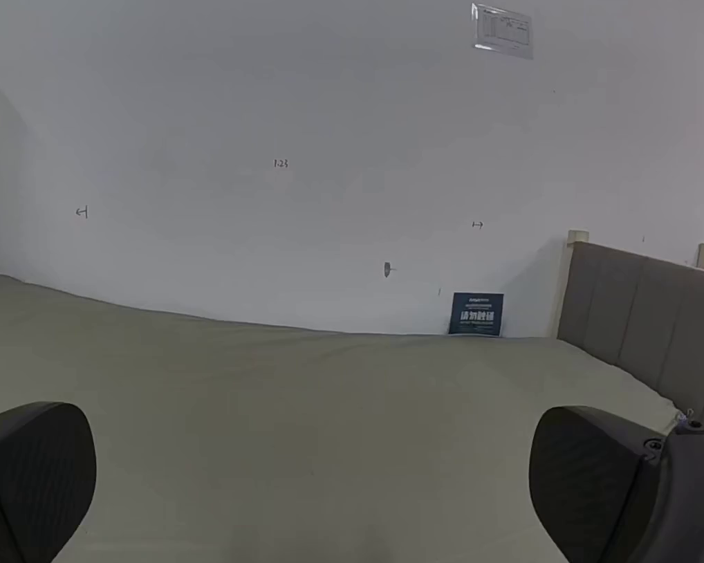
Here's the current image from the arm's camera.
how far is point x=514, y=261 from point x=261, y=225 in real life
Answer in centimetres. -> Best guess: 79.6cm.
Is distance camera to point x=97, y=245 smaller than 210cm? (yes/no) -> Yes.
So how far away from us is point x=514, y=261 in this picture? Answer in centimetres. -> Roughly 120.1cm from the viewpoint.
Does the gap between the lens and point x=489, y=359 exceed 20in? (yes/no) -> Yes.
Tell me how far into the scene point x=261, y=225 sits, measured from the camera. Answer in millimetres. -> Its depth is about 1096mm.
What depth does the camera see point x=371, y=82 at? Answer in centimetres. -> Around 103.3cm.
